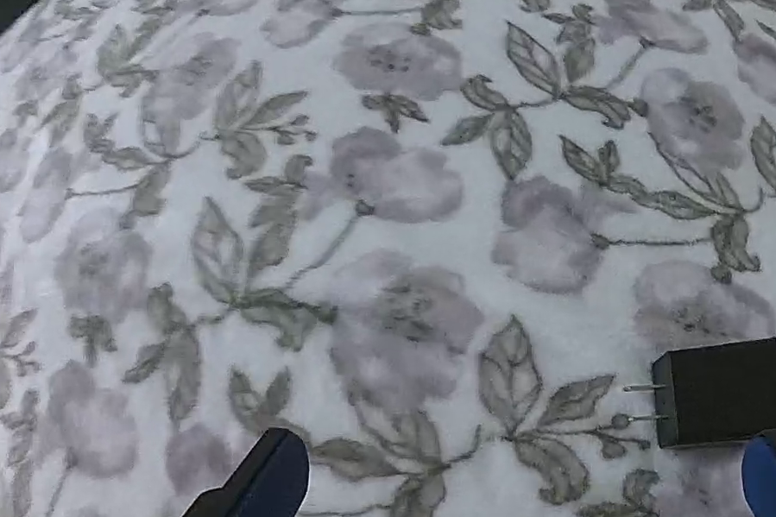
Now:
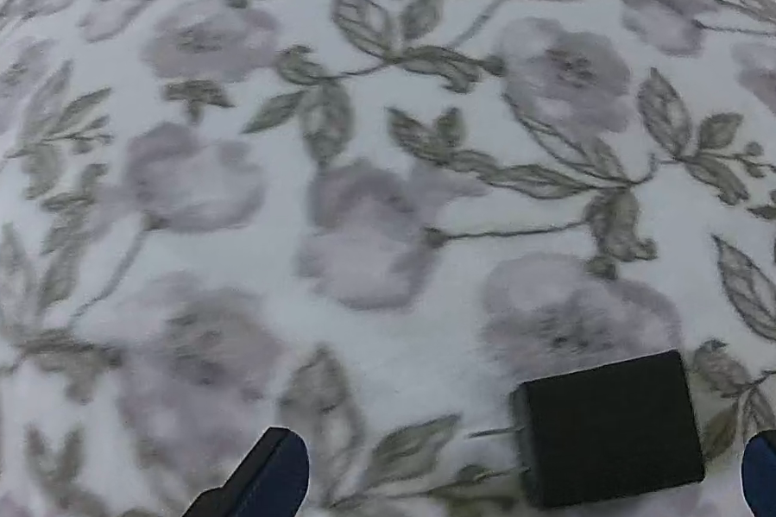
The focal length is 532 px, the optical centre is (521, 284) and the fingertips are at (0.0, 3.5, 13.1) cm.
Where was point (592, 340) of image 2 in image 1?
[712, 328]
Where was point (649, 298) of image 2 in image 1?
[754, 301]
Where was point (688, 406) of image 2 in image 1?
out of view
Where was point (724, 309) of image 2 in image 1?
out of view
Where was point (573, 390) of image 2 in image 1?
[704, 360]
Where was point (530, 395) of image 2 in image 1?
[669, 362]
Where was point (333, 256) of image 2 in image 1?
[521, 250]
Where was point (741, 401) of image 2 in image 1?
out of view
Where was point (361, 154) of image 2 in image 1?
[540, 171]
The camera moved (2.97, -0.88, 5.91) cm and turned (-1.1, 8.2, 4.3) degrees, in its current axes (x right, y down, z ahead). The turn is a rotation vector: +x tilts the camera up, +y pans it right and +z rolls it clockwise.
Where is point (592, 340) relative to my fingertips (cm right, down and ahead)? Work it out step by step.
Same point in image 1: (712, 328)
Lens distortion: too large to triangulate
Depth by eye ≈ 18.2 cm
Right of the camera = (x - centre x) · depth / focal length = (592 - 521) · 18.2 / 532 = 2.4 cm
Down from the camera = (y - centre y) · depth / focal length = (340 - 284) · 18.2 / 532 = 1.9 cm
From the fingertips = (right, down, depth) - fingertips = (2.4, 1.9, 18.2) - (0.0, 3.5, 13.1) = (2.4, -1.6, 5.1) cm
Would closing now pinch that exact spot? no
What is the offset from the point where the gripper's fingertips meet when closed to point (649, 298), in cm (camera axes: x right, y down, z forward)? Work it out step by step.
Same point in image 1: (754, 301)
Lens distortion: significant, but it mostly cancels in the depth
Corrected for the turn = (754, 301) rotated by (1.1, -8.2, -4.3) degrees = (668, 276)
Shift in y = 276 - 298 = -22 px
Pixels from centre = 276 - 284 = -8 px
Depth = (focal length · move down - pixels from centre · move ahead) / shift = (532 · (-0.88) - (-8) · 5.91) / (-22) = (-468.16 - (-47.28)) / (-22) = -420.88 / (-22) = 19.1 cm
Right of the camera = (x - centre x) · depth / focal length = (649 - 521) · 19.1 / 532 = 4.6 cm
Down from the camera = (y - centre y) · depth / focal length = (298 - 284) · 19.1 / 532 = 0.5 cm
From the fingertips = (right, down, depth) - fingertips = (4.6, 0.5, 19.1) - (0.0, 3.5, 13.1) = (4.6, -3.0, 6.0) cm
Would closing now pinch that exact spot? no
